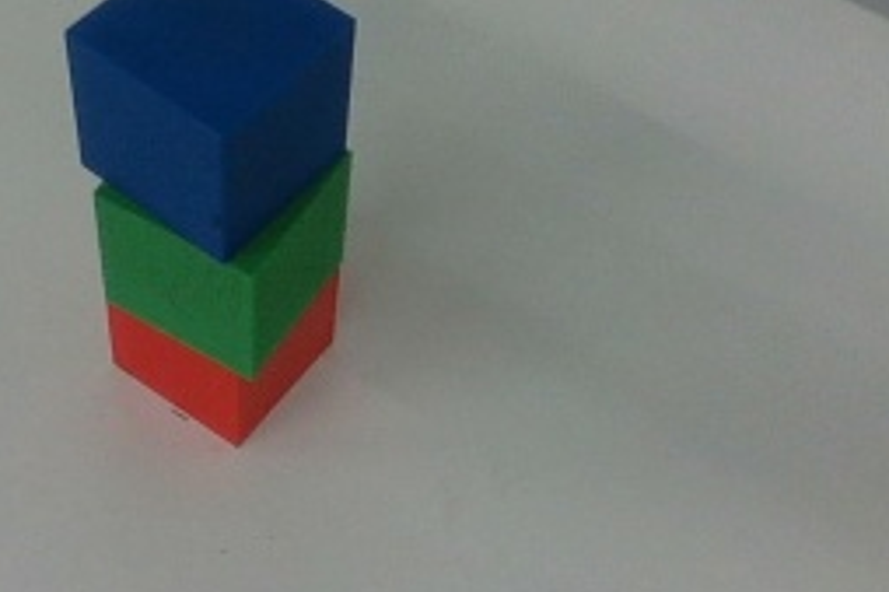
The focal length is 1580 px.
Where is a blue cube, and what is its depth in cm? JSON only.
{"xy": [211, 57], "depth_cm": 38.1}
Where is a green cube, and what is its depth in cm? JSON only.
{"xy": [229, 306], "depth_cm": 42.6}
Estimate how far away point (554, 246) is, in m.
0.53
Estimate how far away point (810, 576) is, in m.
0.47
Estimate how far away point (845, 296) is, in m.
0.53
